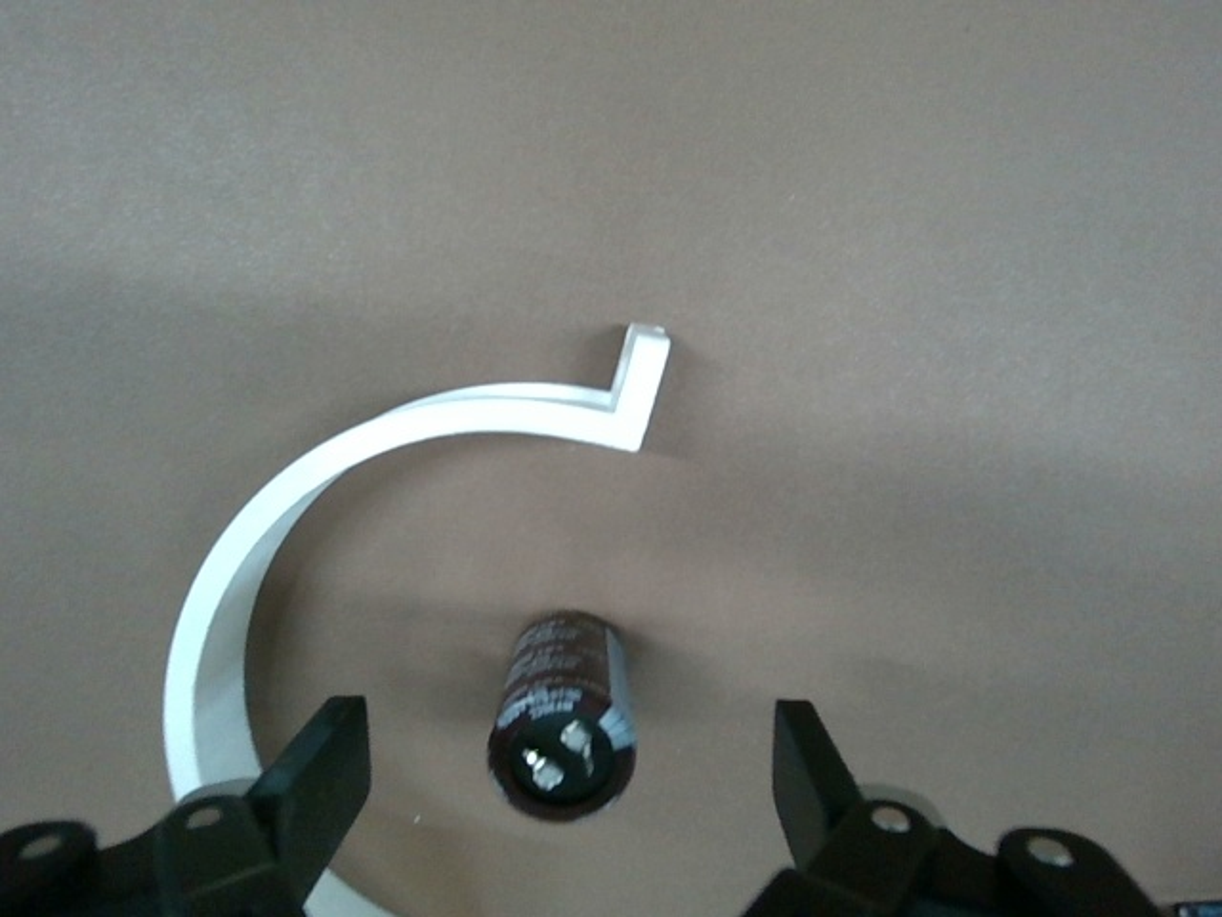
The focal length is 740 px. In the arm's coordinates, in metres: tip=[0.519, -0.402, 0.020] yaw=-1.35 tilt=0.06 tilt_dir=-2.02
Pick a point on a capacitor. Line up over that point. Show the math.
Capacitor: at (562, 744)
Spot straight below the gripper: (570, 746)
Gap right in the picture ≈ -0.001 m
Gap up in the picture ≈ 0.011 m
Picture right, in the arm's axes = (cos(yaw), sin(yaw)) = (cos(-1.35), sin(-1.35)) = (0.219, -0.976)
Picture up, in the arm's axes = (-sin(yaw), cos(yaw)) = (0.976, 0.219)
Move = gap right × picture right + gap up × picture up = -0.001 × (0.219, -0.976) + 0.011 × (0.976, 0.219) = (0.011, 0.003) m
Goal = tip + move = (0.519, -0.402) + (0.011, 0.003) = (0.530, -0.399) m
Length of the move = √(0.011² + 0.003²) = 0.011 m
Lined up already (within 0.02 m)? 0.011 < 0.02, so yes
